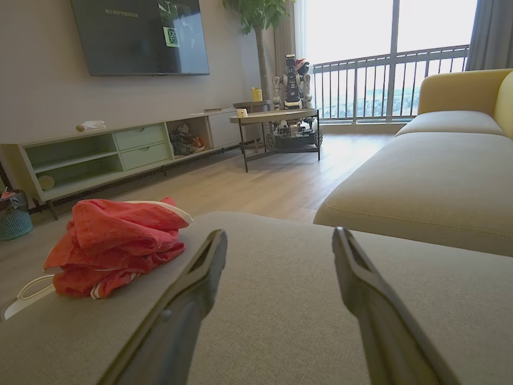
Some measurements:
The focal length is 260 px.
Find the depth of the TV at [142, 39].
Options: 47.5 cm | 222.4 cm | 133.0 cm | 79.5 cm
222.4 cm
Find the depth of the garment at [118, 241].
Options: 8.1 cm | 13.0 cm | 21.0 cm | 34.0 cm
34.0 cm
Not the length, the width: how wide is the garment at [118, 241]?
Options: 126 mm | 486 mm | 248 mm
126 mm
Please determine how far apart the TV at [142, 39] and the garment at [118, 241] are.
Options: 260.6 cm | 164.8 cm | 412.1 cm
260.6 cm
